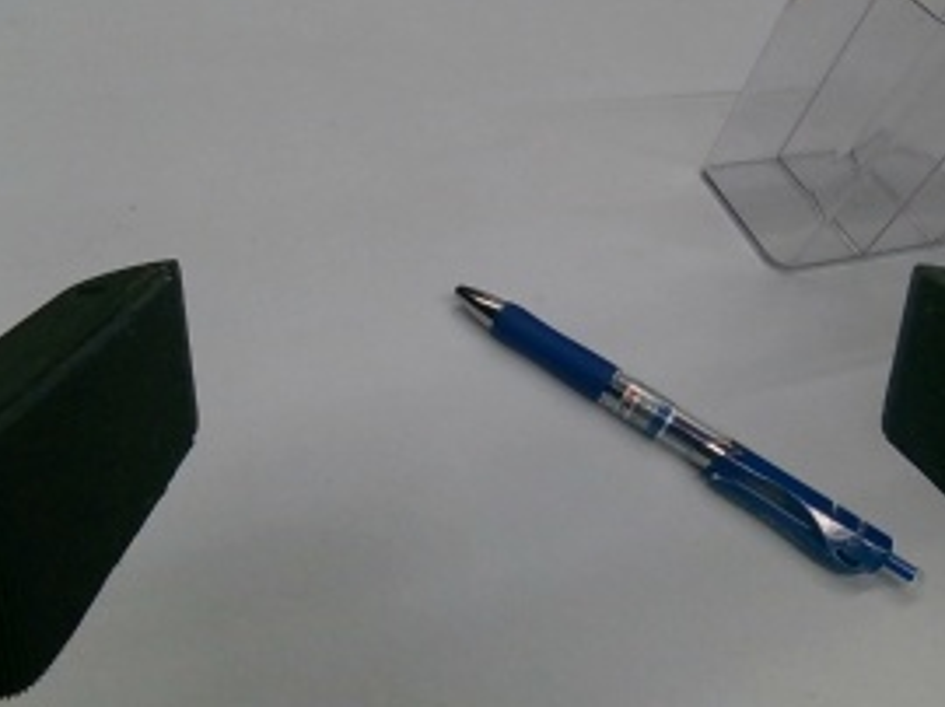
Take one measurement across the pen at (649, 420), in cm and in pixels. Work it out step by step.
Real size ~ 14.7 cm
Edges: (467, 307), (904, 580)
Apparent size = sqrt((904 - 467)**2 + (580 - 307)**2) = 515 px
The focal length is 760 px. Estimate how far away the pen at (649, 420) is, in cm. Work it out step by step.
Distance = focal length * real size / apparent size = 760 * 14.7 / 515 = 21.7 cm
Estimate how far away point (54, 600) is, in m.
0.070
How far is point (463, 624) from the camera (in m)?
0.180
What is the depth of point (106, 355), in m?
0.077
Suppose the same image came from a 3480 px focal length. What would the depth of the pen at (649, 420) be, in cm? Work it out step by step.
Distance = focal length * real size / apparent size = 3480 * 14.7 / 515 = 99.3 cm
